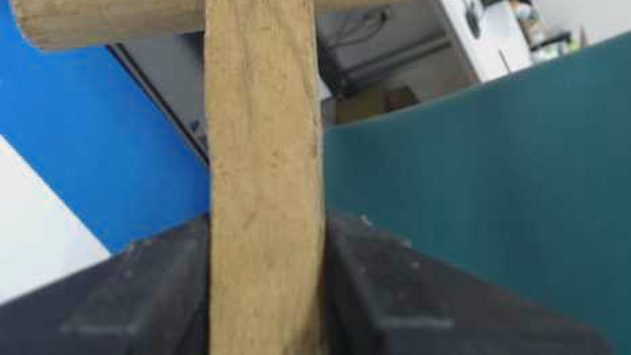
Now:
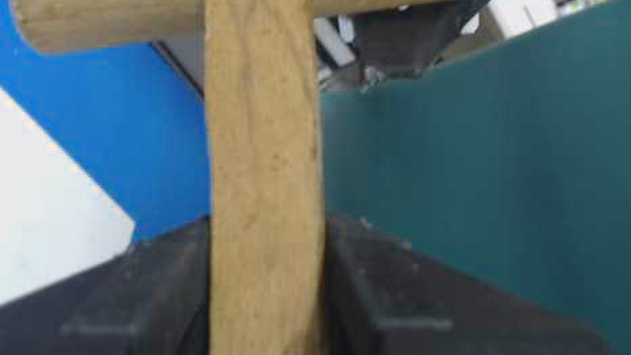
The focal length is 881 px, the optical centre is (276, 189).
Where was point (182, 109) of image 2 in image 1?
[162, 142]
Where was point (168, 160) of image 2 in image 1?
[147, 193]
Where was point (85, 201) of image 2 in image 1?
[64, 232]
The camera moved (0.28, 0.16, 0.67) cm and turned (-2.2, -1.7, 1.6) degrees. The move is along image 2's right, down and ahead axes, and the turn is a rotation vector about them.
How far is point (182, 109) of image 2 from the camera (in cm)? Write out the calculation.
Same point in image 1: (162, 142)
Lens distortion: small
With the camera's turn undone = (162, 142) rotated by (2.2, 1.7, -1.6) degrees = (186, 111)
Disparity in x = 186 - 182 = 4 px, too small to triangulate
Depth by eye: about 62.7 cm
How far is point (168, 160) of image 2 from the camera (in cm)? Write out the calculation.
Same point in image 1: (147, 193)
Lens distortion: small
With the camera's turn undone = (147, 193) rotated by (2.2, 1.7, -1.6) degrees = (173, 162)
Disparity in x = 173 - 168 = 5 px, too small to triangulate
Depth by eye: about 58.2 cm
